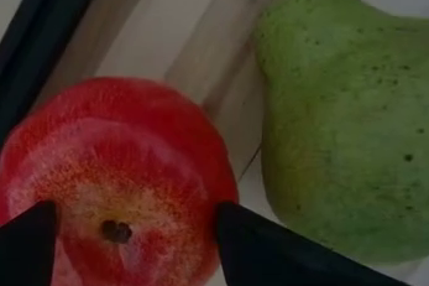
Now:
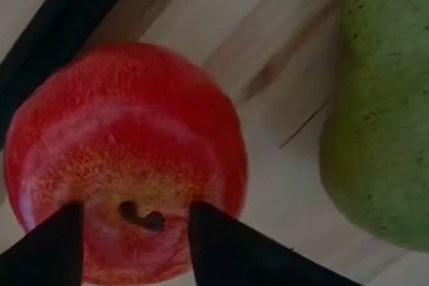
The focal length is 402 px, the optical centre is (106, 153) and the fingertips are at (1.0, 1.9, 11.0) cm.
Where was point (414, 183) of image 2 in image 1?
[331, 184]
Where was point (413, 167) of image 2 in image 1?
[326, 168]
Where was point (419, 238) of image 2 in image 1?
[356, 243]
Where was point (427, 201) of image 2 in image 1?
[346, 200]
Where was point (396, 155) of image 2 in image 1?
[309, 159]
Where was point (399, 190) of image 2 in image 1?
[320, 193]
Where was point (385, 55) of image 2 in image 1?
[288, 71]
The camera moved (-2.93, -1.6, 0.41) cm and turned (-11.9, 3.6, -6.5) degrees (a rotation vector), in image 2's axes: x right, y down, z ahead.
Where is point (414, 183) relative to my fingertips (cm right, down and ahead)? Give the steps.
Same point in image 1: (331, 184)
Lens distortion: small
Corrected for the turn = (331, 184) rotated by (11.9, -3.6, 6.5) degrees = (299, 124)
Shift in x = 299 - 414 = -115 px
Pixels from centre = 299 - 106 = 193 px
Depth = (focal length * move right - pixels from centre * move ahead) / shift = (402 * (-2.93) - 193 * 0.41) / (-115) = (-1177.86 - 79.13) / (-115) = -1256.99 / (-115) = 10.9 cm
Right of the camera: about 8.5 cm
Down from the camera: about 0.8 cm
Offset = (right, down, depth) - fingertips = (8.5, 0.8, 10.9) - (1.0, 1.9, 11.0) = (7.5, -1.1, -0.1) cm
Between the fingers? no
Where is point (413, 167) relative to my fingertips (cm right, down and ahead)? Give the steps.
Same point in image 1: (326, 168)
Lens distortion: small
Corrected for the turn = (326, 168) rotated by (11.9, -3.6, 6.5) degrees = (297, 108)
Shift in x = 297 - 413 = -116 px
Pixels from centre = 297 - 106 = 191 px
Depth = (focal length * move right - pixels from centre * move ahead) / shift = (402 * (-2.93) - 191 * 0.41) / (-116) = (-1177.86 - 78.31) / (-116) = -1256.17 / (-116) = 10.8 cm
Right of the camera: about 8.4 cm
Down from the camera: about 0.4 cm
Offset = (right, down, depth) - fingertips = (8.4, 0.4, 10.8) - (1.0, 1.9, 11.0) = (7.4, -1.5, -0.2) cm
Between the fingers? no
